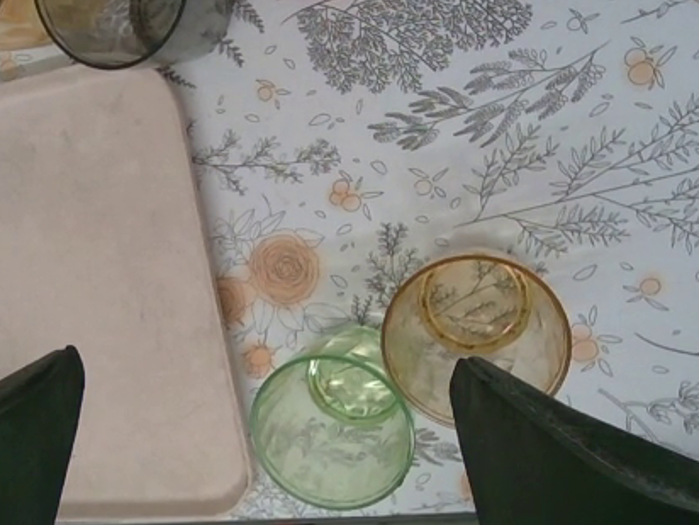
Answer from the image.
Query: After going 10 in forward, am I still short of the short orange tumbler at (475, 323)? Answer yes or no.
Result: no
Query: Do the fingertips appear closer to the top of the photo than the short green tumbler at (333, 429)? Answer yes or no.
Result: yes
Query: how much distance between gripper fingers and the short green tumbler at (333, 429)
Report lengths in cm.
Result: about 16.5 cm
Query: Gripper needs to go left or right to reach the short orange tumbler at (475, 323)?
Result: right
